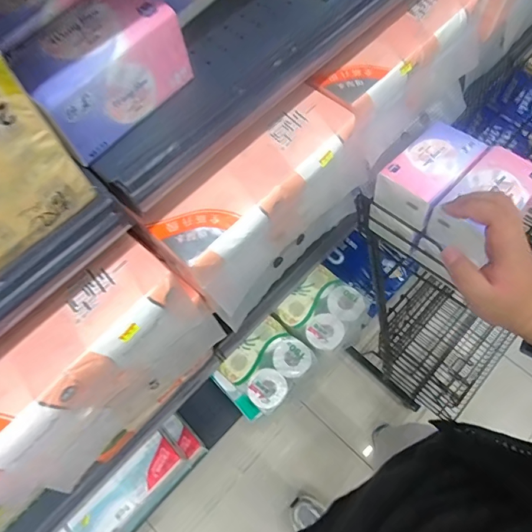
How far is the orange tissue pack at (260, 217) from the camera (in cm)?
58.5
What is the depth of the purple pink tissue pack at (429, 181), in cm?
68.1
